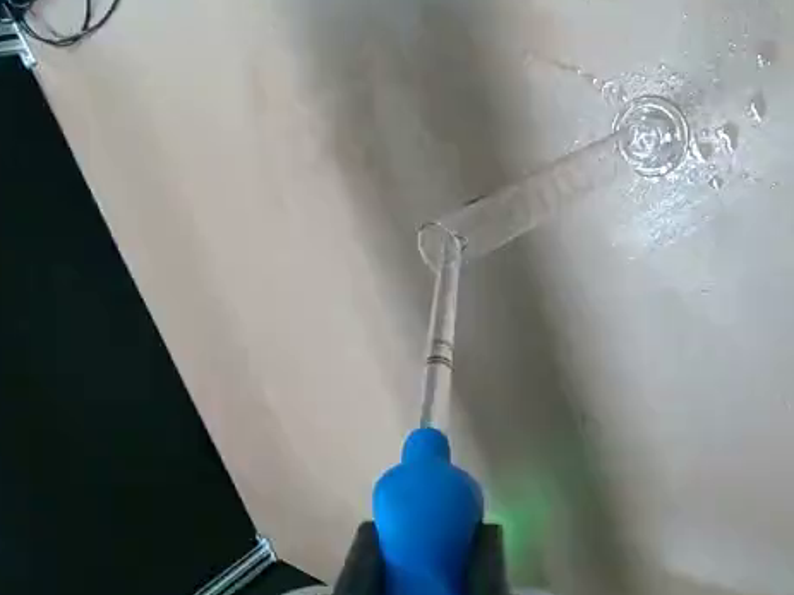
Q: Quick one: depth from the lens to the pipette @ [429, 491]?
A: about 141 millimeters
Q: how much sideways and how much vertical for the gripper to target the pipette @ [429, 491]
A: 0 millimeters left and 20 millimeters up
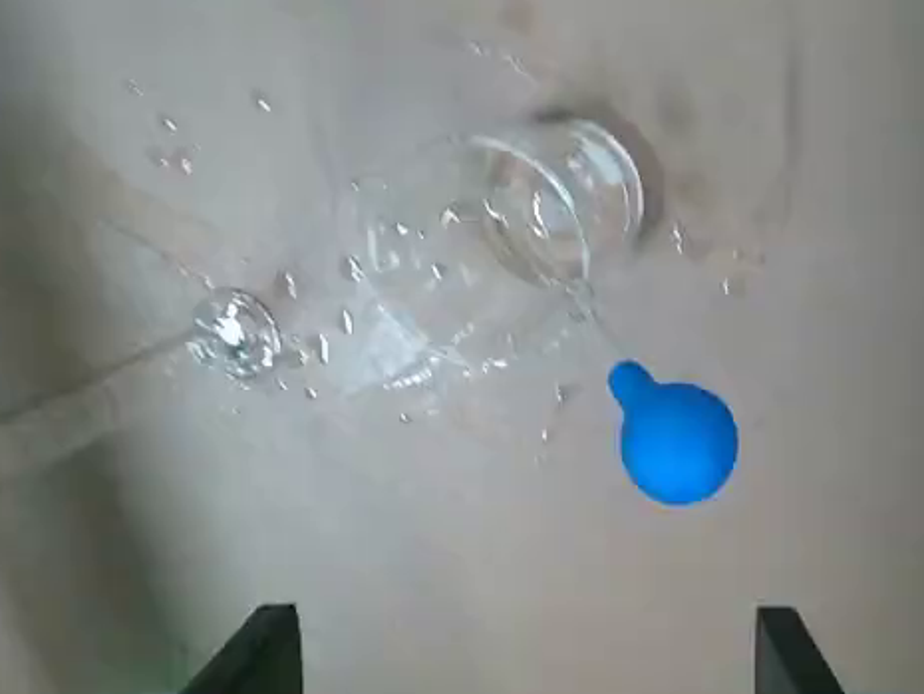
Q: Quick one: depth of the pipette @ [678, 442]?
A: about 207 millimeters
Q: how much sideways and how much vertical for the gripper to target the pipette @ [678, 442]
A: 36 millimeters right and 22 millimeters up
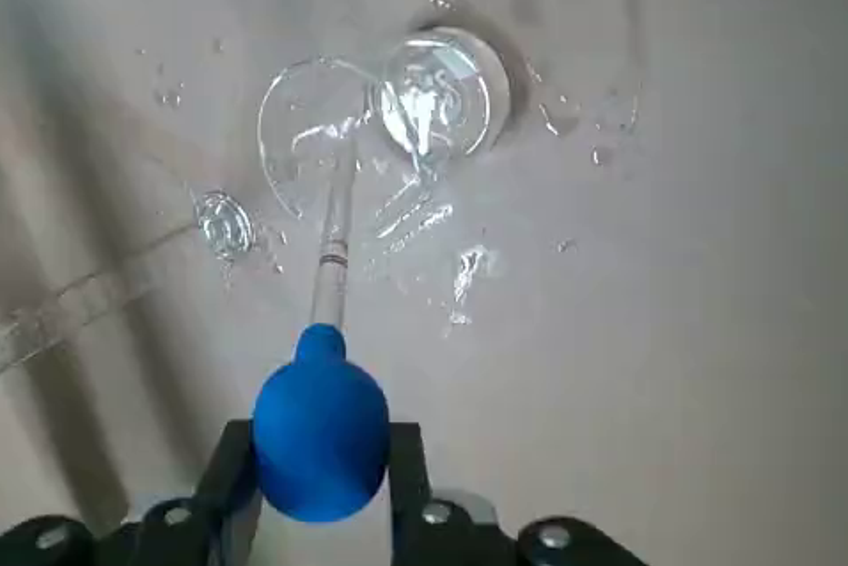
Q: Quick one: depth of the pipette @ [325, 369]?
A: about 145 millimeters
